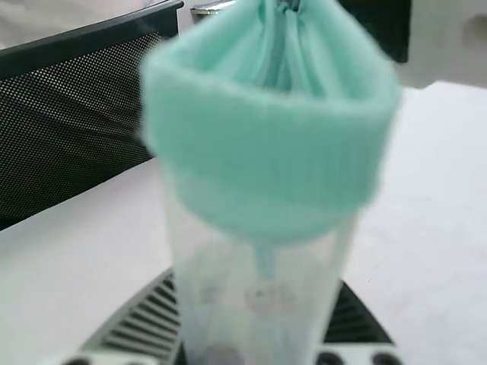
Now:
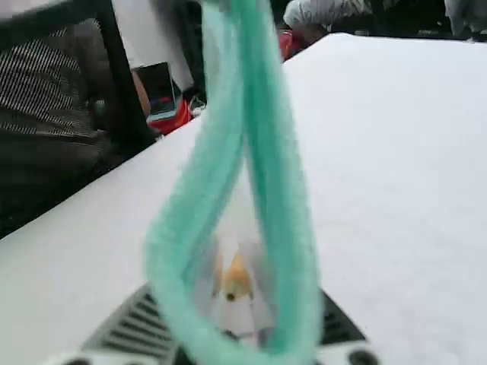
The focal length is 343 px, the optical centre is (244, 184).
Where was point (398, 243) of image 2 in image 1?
[429, 240]
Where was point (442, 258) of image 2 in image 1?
[476, 257]
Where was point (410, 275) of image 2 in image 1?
[441, 272]
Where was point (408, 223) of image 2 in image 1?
[440, 221]
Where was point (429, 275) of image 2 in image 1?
[461, 274]
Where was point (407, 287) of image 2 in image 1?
[437, 283]
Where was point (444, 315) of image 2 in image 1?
[475, 314]
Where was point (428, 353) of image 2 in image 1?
[456, 351]
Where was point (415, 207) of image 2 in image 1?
[449, 206]
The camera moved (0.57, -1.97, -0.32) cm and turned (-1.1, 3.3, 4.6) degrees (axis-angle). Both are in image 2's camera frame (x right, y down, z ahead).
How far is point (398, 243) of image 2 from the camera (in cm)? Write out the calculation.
Match in image 1: (429, 240)
Lens distortion: small
Without the rotation = (429, 240) rotated by (1.1, -3.3, -4.6) degrees = (407, 218)
Shift in y = 218 - 243 = -25 px
Pixels from centre = 218 - 184 = 34 px
Depth = (focal length * move down - pixels from centre * move ahead) / shift = (343 * (-1.97) - 34 * (-0.32)) / (-25) = (-675.71 - (-10.88)) / (-25) = -664.83 / (-25) = 26.6 cm
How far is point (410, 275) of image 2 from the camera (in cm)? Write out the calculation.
Match in image 1: (441, 272)
Lens distortion: small
Without the rotation = (441, 272) rotated by (1.1, -3.3, -4.6) degrees = (421, 248)
Shift in y = 248 - 275 = -27 px
Pixels from centre = 248 - 184 = 64 px
Depth = (focal length * move down - pixels from centre * move ahead) / shift = (343 * (-1.97) - 64 * (-0.32)) / (-27) = (-675.71 - (-20.48)) / (-27) = -655.23 / (-27) = 24.3 cm
